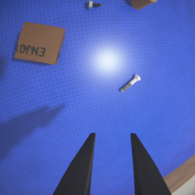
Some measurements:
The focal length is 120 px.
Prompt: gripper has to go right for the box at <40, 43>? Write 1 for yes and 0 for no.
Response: 0

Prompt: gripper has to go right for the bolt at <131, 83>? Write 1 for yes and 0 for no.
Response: 1

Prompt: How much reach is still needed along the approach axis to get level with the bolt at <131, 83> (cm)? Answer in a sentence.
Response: Moving straight along its axis, the tool tip reaches the level of the bolt at <131, 83> after 17.3 cm.

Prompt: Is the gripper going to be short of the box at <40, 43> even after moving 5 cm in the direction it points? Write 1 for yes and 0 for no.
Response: 1

